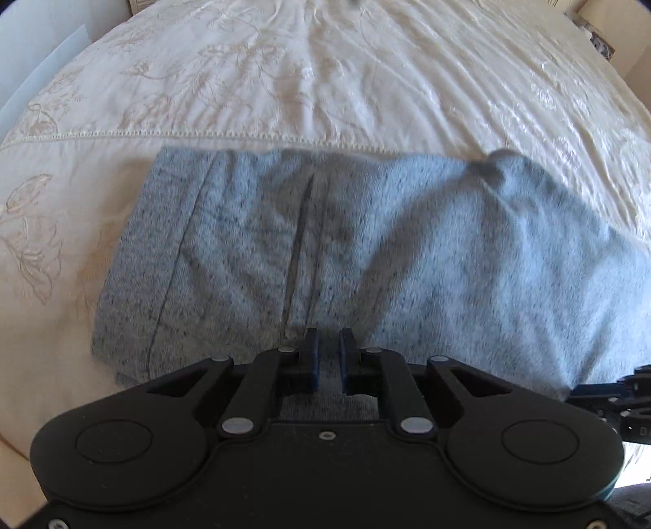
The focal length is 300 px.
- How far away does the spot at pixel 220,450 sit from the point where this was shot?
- 0.052 m
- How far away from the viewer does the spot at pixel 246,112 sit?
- 0.231 m
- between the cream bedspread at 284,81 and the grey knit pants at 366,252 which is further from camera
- the cream bedspread
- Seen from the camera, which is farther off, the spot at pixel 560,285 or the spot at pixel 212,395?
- the spot at pixel 560,285
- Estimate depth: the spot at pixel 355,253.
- 0.179 m
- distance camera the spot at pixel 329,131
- 0.236 m
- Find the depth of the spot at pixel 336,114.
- 0.243 m
